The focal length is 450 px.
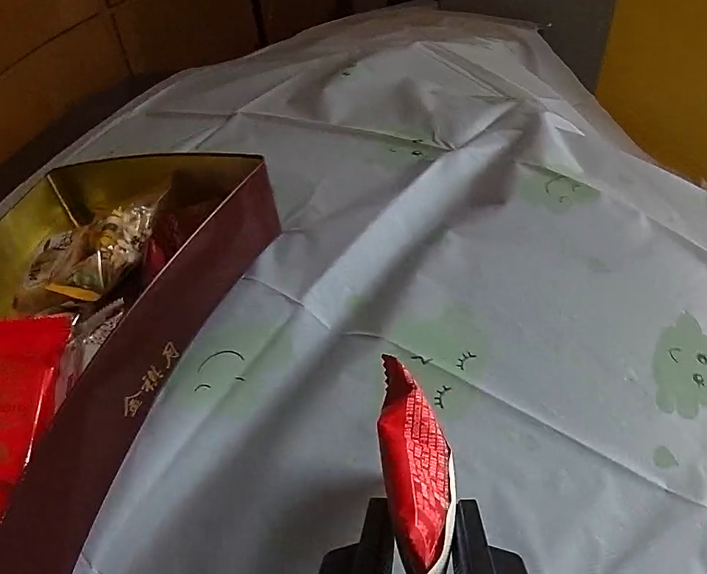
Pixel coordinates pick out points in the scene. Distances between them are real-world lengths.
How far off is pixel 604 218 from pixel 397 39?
1.530 feet

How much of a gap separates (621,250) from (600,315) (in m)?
0.055

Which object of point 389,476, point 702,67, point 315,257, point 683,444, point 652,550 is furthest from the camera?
point 702,67

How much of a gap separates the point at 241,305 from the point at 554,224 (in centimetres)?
18.0

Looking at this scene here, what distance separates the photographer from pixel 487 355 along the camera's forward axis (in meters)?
0.196

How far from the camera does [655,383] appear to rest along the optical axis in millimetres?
176

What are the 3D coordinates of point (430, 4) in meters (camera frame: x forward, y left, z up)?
(0.835, -0.133, 0.626)

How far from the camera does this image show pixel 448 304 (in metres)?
0.218

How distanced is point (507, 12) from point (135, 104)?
0.672m

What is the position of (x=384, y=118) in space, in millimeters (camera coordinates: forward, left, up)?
(368, -22, 144)

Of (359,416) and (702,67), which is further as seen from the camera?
(702,67)

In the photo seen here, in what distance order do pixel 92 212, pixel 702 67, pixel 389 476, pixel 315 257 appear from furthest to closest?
1. pixel 702 67
2. pixel 92 212
3. pixel 315 257
4. pixel 389 476

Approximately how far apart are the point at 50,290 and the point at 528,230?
295 mm

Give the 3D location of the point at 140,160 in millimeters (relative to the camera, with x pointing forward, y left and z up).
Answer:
(299, 156, 100)

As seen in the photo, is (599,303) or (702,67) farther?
(702,67)

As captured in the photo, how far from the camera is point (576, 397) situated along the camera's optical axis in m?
0.176

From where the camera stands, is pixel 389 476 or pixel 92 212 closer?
pixel 389 476

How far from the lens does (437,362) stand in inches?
7.71

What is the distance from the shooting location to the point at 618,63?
25.73 inches

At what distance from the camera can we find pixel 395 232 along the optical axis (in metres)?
0.261

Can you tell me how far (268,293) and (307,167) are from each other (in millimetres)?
128

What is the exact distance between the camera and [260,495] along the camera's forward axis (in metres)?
0.165

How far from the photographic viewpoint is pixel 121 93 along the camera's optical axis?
2.305 ft
